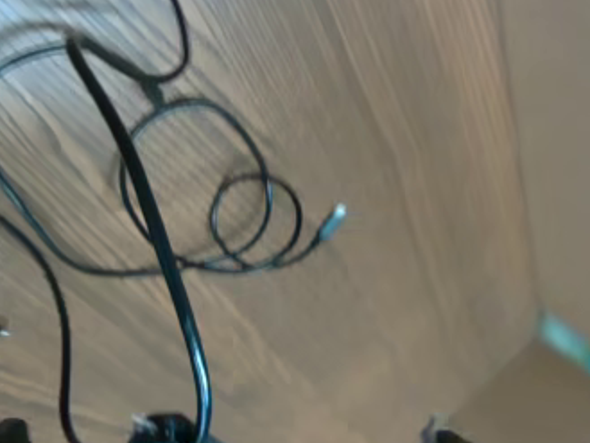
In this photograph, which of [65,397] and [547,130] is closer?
[65,397]

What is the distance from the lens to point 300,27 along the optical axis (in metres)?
0.46

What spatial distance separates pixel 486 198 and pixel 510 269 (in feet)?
0.63

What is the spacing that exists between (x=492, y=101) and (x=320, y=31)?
267 millimetres

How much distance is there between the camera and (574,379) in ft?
3.42

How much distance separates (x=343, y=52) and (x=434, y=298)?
41.8cm

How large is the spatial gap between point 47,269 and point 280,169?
21.3 cm

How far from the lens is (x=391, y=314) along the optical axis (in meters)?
0.76

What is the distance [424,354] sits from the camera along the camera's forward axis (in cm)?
86.6

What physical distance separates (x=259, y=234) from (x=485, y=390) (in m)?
0.72

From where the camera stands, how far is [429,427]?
1030 millimetres

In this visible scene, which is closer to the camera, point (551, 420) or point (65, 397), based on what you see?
point (65, 397)

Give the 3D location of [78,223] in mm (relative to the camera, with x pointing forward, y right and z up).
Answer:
(418, -161, -1)

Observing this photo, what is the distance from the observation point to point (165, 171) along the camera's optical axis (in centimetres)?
44.4

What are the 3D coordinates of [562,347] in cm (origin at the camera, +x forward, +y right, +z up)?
(107.3, 47.0, -22.4)

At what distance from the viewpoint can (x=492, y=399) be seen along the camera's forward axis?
1.07m

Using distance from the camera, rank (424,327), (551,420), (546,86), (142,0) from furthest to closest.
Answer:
(551,420)
(424,327)
(546,86)
(142,0)

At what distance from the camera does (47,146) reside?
1.235ft

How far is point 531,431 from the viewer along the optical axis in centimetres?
101.4

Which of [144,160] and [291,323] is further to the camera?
[291,323]

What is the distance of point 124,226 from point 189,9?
167mm

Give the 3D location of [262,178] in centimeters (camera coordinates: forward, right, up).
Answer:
(50.9, -2.9, 3.7)

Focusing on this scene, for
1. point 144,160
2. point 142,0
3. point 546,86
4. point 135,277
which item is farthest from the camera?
point 546,86
